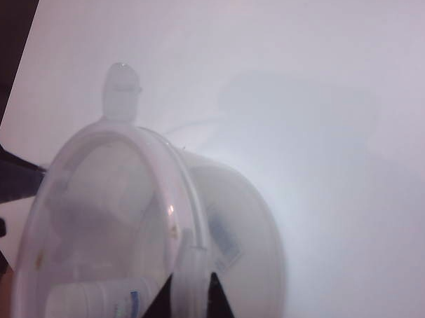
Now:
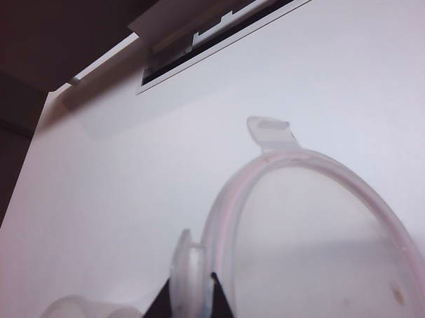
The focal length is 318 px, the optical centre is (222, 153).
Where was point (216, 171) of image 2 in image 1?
out of view
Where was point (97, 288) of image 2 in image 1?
[152, 126]
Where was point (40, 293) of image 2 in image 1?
[65, 122]
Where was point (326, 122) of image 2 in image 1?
out of view
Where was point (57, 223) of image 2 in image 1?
[87, 31]
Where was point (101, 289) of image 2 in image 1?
[159, 128]
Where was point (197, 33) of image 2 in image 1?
out of view
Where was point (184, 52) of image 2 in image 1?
out of view
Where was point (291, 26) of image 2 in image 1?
out of view
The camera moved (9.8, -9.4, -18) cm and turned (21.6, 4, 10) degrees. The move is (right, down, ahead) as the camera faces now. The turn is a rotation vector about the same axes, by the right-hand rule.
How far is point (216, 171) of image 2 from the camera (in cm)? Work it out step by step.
Same point in image 1: out of view, so can't triangulate
Depth by eye ≈ 36.1 cm
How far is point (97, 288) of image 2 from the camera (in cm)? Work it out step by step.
Same point in image 1: (152, 126)
Lens distortion: small
Corrected for the turn = (152, 126) rotated by (-21.6, -4, -10) degrees = (131, 265)
Parallax in x = 131 - 97 = 34 px
Pixels from centre = 131 - 222 = -91 px
Depth = (focal length * move right - pixels from centre * move ahead) / parallax = (318 * 9.8 - (-91) * (-18)) / 34 = (3116.4 - 1638) / 34 = 1478.4 / 34 = 43.5 cm
